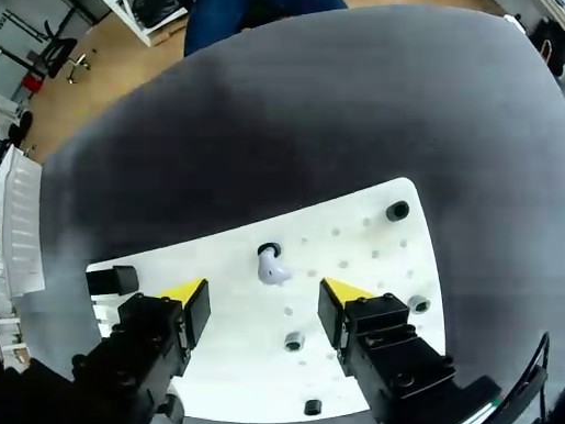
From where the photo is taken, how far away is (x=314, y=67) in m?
0.161

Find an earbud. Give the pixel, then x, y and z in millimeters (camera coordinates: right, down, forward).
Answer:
[271, 264], at (-5, 25, 110)

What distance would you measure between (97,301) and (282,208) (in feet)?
0.679

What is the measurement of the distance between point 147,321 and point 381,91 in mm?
201

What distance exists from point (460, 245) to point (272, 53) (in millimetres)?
215

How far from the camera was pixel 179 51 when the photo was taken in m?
1.157

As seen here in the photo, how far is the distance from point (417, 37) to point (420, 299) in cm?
22.6

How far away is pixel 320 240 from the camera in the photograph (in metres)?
0.138

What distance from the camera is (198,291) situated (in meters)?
0.106

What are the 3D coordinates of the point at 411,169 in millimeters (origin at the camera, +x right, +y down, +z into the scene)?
(88, -27, 139)

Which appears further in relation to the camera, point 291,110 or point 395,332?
point 291,110

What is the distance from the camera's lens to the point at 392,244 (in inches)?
5.15

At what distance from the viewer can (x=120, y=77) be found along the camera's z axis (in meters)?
1.254

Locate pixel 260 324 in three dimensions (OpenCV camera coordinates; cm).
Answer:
(-1.3, 7.3, 13.8)

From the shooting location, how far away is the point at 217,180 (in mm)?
162

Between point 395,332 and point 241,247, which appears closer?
point 395,332

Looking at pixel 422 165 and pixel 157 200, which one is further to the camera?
pixel 157 200

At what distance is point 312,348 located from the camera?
130 mm
